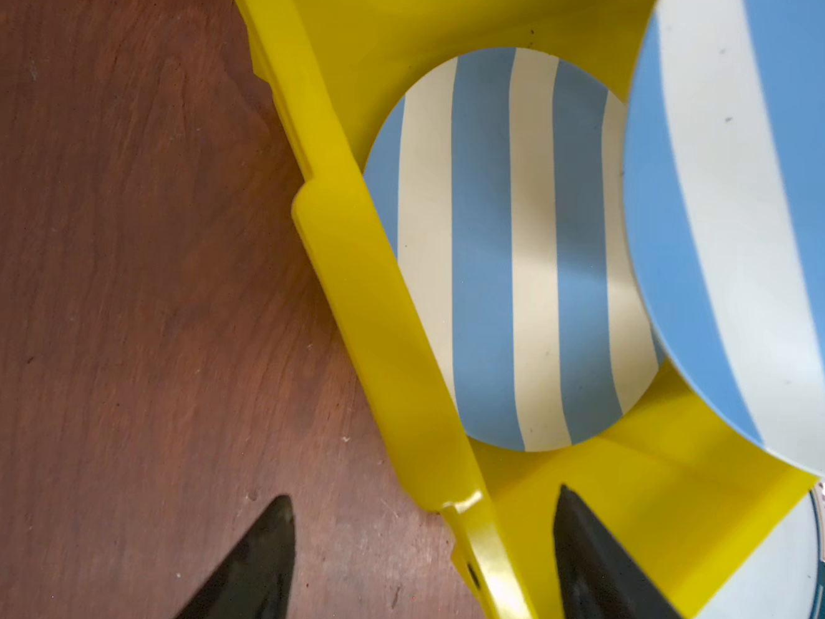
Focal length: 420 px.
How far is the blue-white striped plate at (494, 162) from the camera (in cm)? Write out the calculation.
True size ≈ 19.7 cm
Edge pixels: (460, 57), (607, 427)
Size in the image = √((607 − 460)² + (427 − 57)²) = 398 px
Distance = focal length × true size ÷ size in the image = 420 × 19.7 ÷ 398 = 20.8 cm
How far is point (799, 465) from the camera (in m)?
0.13
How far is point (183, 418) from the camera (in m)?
0.18
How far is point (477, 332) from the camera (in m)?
0.21
